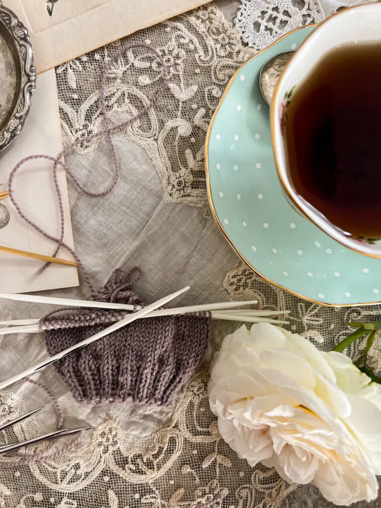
### Depth to the surface at (240, 118), please.
10.5 inches

### Depth to the green rose stem at (350, 339), please.
10.7 inches

### Depth to the purple knitted swatch at (127, 350), please.
11.6 inches

### Depth to the surface at (320, 91), please.
9.5 inches

### Depth to the surface at (210, 243), please.
12.0 inches

### Depth to the surface at (79, 269), please.
12.1 inches

### Tell me how far it is between the surface at (320, 91) and the purple knitted swatch at (127, 350).
6.3 inches

### How far off is the green rose stem at (350, 339) from the surface at (79, 269)?
5.8 inches

